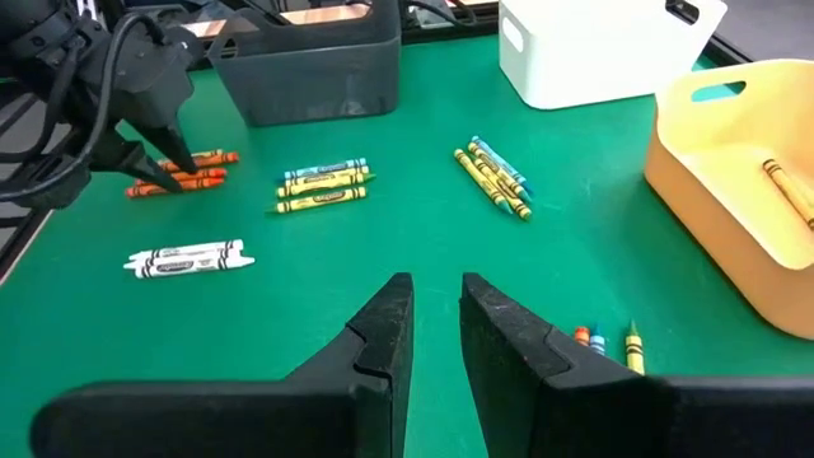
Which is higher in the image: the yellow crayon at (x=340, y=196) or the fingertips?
The yellow crayon at (x=340, y=196).

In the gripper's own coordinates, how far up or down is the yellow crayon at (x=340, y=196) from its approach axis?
46 mm down.

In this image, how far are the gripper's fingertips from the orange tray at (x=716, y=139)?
374 mm.

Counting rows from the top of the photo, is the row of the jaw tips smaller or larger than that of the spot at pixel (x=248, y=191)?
Larger.

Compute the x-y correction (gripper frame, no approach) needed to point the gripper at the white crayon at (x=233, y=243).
149 mm to the left and 74 mm down.

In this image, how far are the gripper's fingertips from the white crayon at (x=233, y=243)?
272 mm.

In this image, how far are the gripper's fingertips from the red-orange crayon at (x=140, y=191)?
390 mm.

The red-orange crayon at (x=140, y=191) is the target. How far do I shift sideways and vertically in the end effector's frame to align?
262 mm to the left and 49 mm down.

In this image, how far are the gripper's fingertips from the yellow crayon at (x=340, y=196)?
268 mm.

